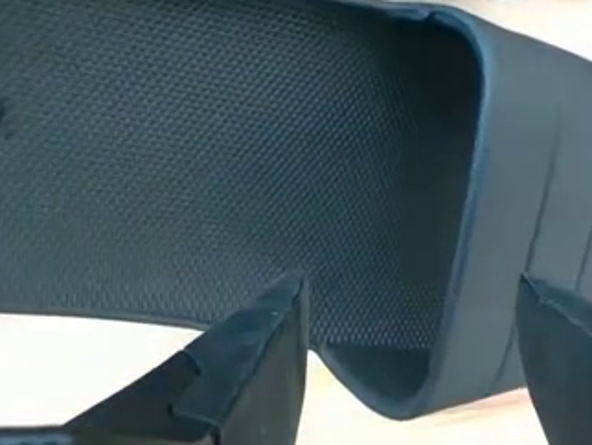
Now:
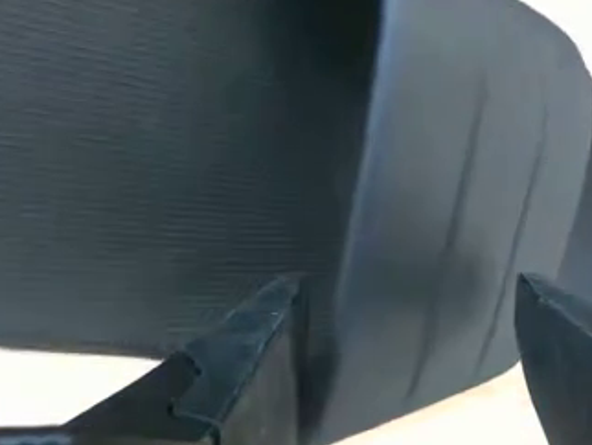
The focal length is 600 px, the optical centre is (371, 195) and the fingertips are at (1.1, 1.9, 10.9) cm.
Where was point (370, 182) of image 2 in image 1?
[472, 212]
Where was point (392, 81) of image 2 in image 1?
[489, 143]
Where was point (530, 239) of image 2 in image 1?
out of view
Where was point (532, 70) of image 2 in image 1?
out of view
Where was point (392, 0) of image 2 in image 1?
[489, 81]
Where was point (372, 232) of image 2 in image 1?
[473, 251]
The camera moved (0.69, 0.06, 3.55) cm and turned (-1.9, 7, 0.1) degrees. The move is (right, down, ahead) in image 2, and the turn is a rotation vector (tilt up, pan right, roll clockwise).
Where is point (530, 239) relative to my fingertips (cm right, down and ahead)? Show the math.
Same point in image 1: out of view, so can't triangulate
Depth by eye ≈ 13.4 cm
Right of the camera = (x − centre x) × depth / focal length = (530 − 371) × 13.4 / 600 = 3.6 cm
Down from the camera = (y − centre y) × depth / focal length = (239 − 195) × 13.4 / 600 = 1.0 cm
From the fingertips = (right, down, depth) − fingertips = (3.6, 1.0, 13.4) − (1.1, 1.9, 10.9) = (2.5, -0.9, 2.5) cm
If I closed now, would that point be between the fingertips? no
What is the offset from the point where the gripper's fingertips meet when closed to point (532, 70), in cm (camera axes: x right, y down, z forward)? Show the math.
Same point in image 1: out of view, so can't triangulate
Depth by eye ≈ 12.3 cm
Right of the camera = (x − centre x) × depth / focal length = (532 − 371) × 12.3 / 600 = 3.3 cm
Down from the camera = (y − centre y) × depth / focal length = (70 − 195) × 12.3 / 600 = -2.6 cm
From the fingertips = (right, down, depth) − fingertips = (3.3, -2.6, 12.3) − (1.1, 1.9, 10.9) = (2.2, -4.5, 1.4) cm
If I closed now, would that point be between the fingertips? no
